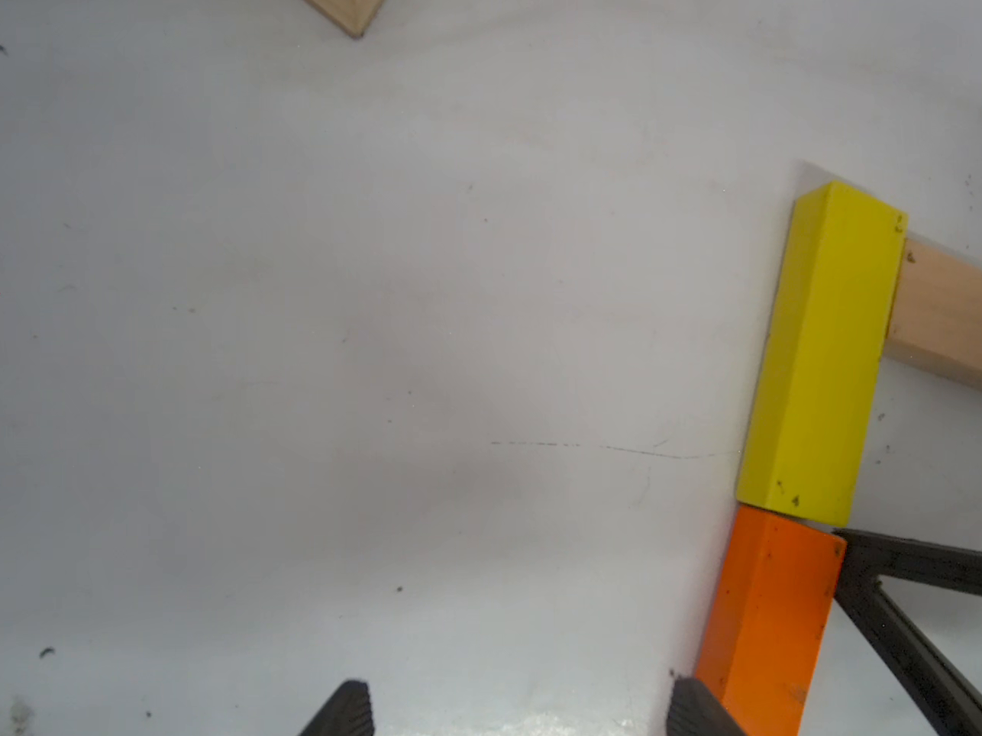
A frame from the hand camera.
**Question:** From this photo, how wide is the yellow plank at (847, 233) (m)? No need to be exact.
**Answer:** 0.03 m.

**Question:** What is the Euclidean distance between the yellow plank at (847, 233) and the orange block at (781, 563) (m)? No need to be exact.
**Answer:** 0.09 m.

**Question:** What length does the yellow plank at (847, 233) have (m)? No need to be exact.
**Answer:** 0.09 m.

